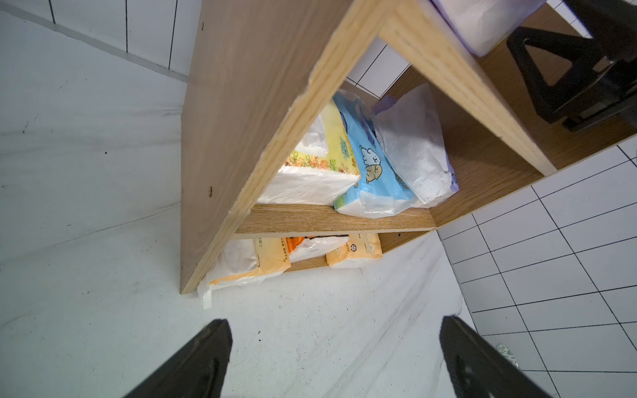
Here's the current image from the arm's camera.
Would you say the point at (205, 176) is behind the point at (150, 197), depth-wise, from the camera's view? Write 1 for yes and 0 for no.
Answer:
0
distance the point at (150, 197) and the point at (410, 41)
Answer in centimeters. No need to be exact.
Answer:
33 centimeters.
Where along the depth axis is the point at (410, 41), counting from the camera? Answer in centimeters. No need to be exact.
Answer:
7 centimeters.
Tell me the distance between the point at (361, 197) and the point at (205, 176). Answer in centimeters. No need to be exact.
Answer:
14 centimeters.
Relative to the camera, is the point at (437, 74) nearer than the point at (360, 25)? Write 1 for yes and 0 for no.
Answer:
0
depth of the point at (147, 32)
Answer in centimeters. No need to be exact.
Answer:
35 centimeters.
Could you estimate how far the point at (361, 197) is from the camera? Answer in centimeters. No need to be exact.
Answer:
21 centimeters.
